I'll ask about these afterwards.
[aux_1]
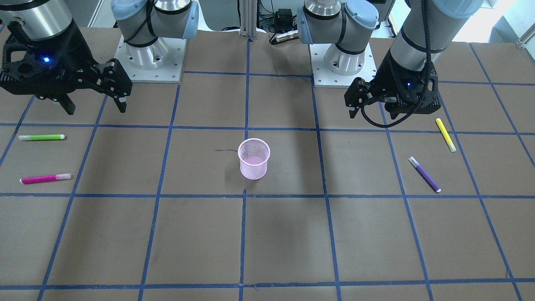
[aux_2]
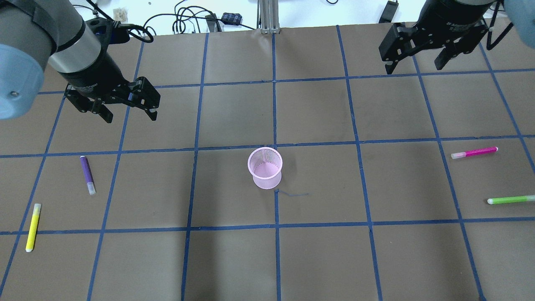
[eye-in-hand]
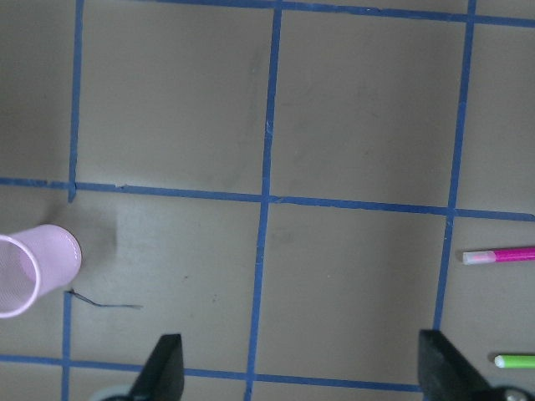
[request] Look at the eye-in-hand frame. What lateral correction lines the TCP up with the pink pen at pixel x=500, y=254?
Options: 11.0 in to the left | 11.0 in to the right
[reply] 11.0 in to the right
